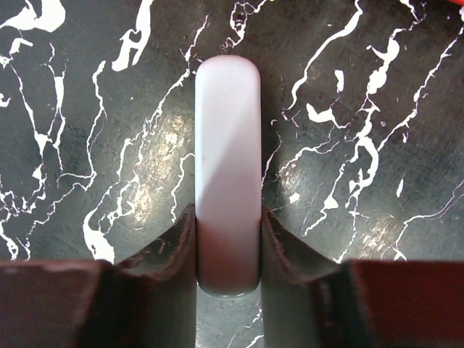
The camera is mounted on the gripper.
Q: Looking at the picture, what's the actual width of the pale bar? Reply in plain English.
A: That'd be about 0.027 metres.
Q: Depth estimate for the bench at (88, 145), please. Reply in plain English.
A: That's 0.163 metres.
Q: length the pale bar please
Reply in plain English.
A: Maybe 0.099 metres.
